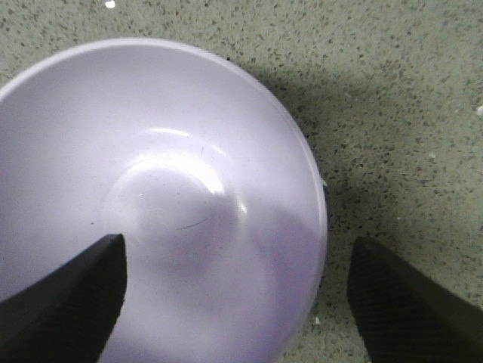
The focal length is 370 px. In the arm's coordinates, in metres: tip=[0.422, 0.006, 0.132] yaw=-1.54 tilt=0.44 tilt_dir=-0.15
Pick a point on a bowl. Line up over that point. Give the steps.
Bowl: at (146, 140)
Where the gripper would land: (226, 239)
Gap right in the picture: about -0.040 m
Gap up in the picture: about 0.046 m
Picture right, in the arm's axes = (cos(yaw), sin(yaw)) = (cos(-1.54), sin(-1.54)) = (0.031, -1.000)
Picture up, in the arm's axes = (-sin(yaw), cos(yaw)) = (1.000, 0.031)
Move = gap right * picture right + gap up * picture up = -0.040 * (0.031, -1.000) + 0.046 * (1.000, 0.031) = (0.045, 0.041) m
Goal = tip + move = (0.422, 0.006) + (0.045, 0.041) = (0.467, 0.047) m
Length of the move = sqrt(0.045^2 + 0.041^2) = 0.061 m
Lined up to begin with (within 0.02 m)? 0.061 >= 0.02, so no
